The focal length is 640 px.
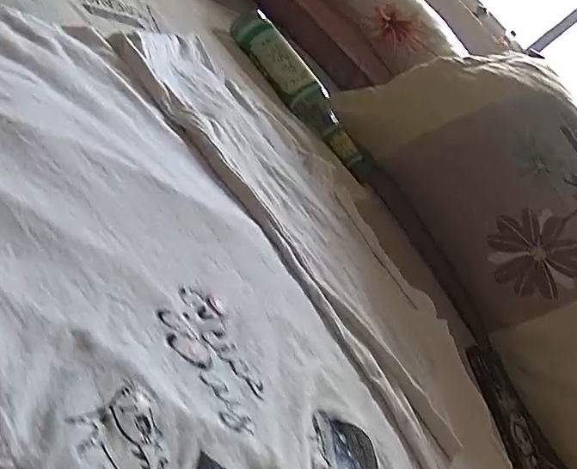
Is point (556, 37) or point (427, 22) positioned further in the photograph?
point (556, 37)

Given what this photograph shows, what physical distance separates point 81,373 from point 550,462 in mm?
591

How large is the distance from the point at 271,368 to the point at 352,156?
0.443 metres

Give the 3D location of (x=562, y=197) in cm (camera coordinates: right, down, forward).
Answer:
(31.7, -5.6, 69.4)

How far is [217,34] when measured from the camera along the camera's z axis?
2.357 ft

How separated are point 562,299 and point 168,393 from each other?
536 millimetres

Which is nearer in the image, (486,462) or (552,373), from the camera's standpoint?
(486,462)

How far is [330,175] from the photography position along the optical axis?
626 millimetres

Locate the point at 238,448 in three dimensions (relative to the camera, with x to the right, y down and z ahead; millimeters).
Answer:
(-20, 90, 259)

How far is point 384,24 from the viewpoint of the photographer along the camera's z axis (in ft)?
3.163

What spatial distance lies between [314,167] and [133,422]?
419mm

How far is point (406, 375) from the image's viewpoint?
429 millimetres

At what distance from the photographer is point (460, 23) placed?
8.620 ft

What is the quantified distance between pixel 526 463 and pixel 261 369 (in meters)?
0.395

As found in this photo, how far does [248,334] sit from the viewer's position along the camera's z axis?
1.069ft

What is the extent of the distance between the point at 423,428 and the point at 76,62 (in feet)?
1.093

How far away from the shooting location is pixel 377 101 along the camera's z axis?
77.2cm

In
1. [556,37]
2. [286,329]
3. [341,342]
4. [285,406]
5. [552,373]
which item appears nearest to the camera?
[285,406]

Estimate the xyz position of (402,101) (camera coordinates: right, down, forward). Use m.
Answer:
(0.140, -0.164, 0.763)

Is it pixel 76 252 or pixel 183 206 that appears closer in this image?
pixel 76 252

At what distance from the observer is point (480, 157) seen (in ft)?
2.339

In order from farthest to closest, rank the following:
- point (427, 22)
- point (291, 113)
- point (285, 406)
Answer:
point (427, 22) > point (291, 113) > point (285, 406)

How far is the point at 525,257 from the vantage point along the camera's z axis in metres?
0.674
